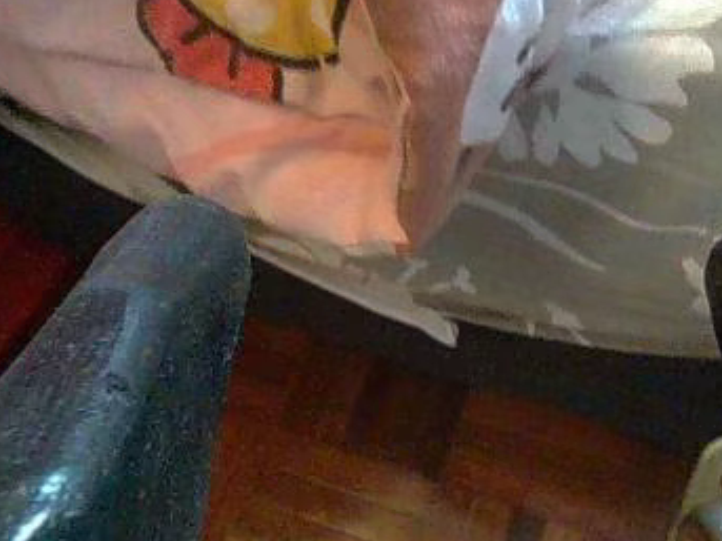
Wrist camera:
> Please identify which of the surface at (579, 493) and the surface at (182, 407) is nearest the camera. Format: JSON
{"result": "surface at (182, 407)"}
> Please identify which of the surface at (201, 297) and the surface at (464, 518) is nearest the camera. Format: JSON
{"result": "surface at (201, 297)"}
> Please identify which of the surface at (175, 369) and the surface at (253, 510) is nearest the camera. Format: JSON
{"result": "surface at (175, 369)"}
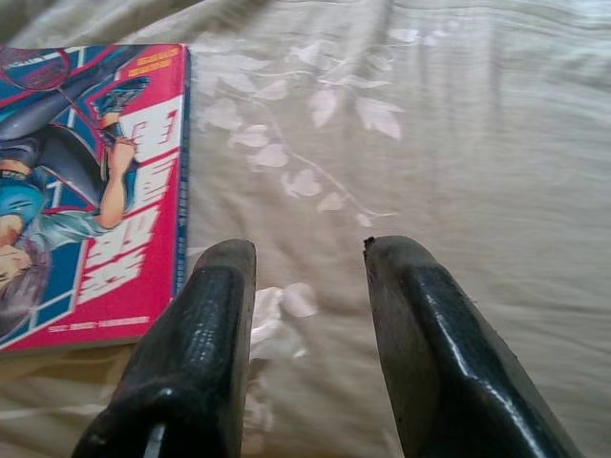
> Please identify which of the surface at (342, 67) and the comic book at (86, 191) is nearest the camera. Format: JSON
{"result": "comic book at (86, 191)"}
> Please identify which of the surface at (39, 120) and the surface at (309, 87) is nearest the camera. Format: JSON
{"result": "surface at (39, 120)"}
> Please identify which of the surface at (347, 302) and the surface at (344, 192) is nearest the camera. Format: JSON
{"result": "surface at (347, 302)"}
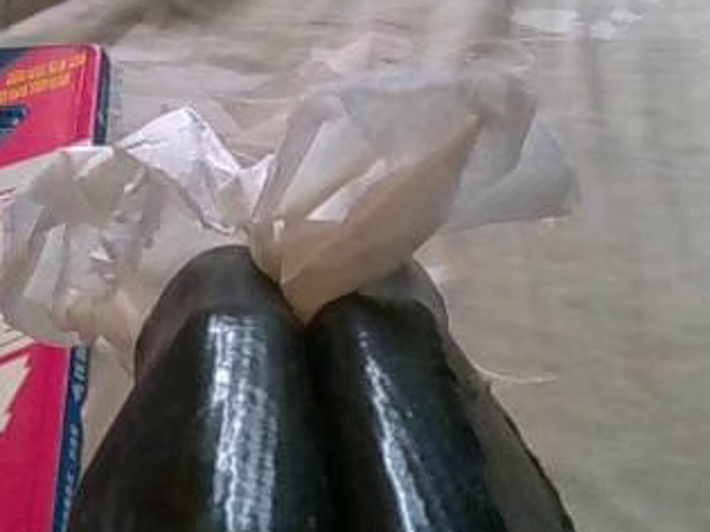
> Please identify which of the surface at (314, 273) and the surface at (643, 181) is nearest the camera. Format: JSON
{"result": "surface at (314, 273)"}
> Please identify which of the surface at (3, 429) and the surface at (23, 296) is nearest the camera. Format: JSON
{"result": "surface at (23, 296)"}
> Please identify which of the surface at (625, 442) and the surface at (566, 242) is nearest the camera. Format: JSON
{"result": "surface at (625, 442)"}
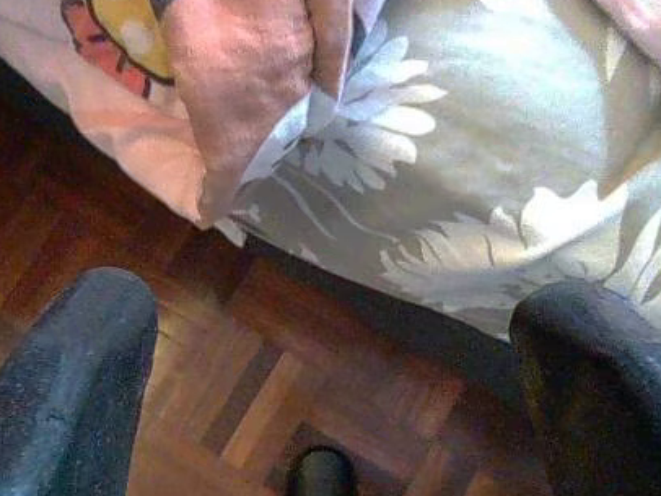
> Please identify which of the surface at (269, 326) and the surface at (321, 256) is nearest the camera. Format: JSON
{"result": "surface at (321, 256)"}
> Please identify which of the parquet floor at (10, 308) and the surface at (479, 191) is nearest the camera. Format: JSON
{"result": "surface at (479, 191)"}
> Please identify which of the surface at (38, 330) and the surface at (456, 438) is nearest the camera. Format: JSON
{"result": "surface at (38, 330)"}
